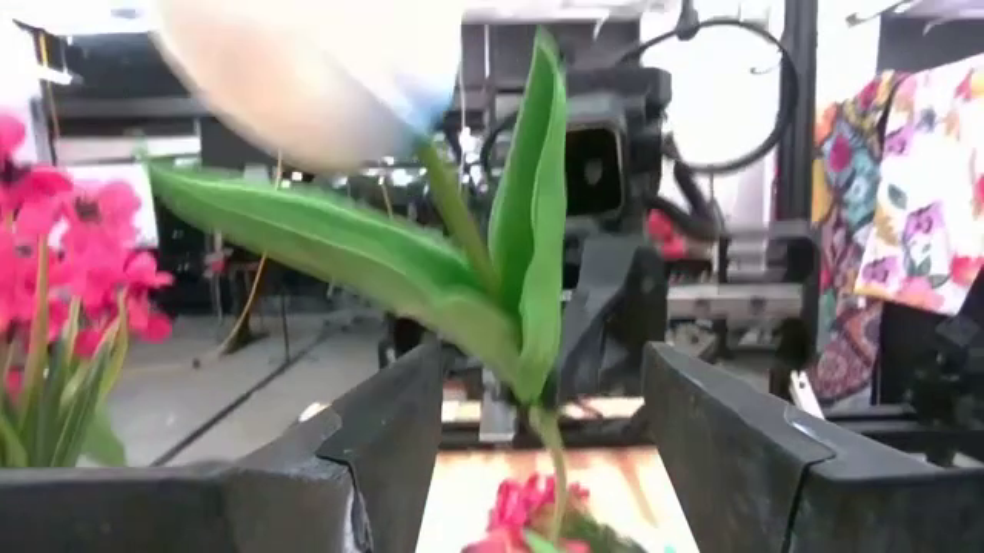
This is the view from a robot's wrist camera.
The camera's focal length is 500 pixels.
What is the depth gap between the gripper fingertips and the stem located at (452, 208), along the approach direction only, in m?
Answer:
0.006 metres
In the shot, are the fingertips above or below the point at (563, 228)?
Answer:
below
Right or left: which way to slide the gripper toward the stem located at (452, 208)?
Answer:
left
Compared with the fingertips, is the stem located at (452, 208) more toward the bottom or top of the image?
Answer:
top
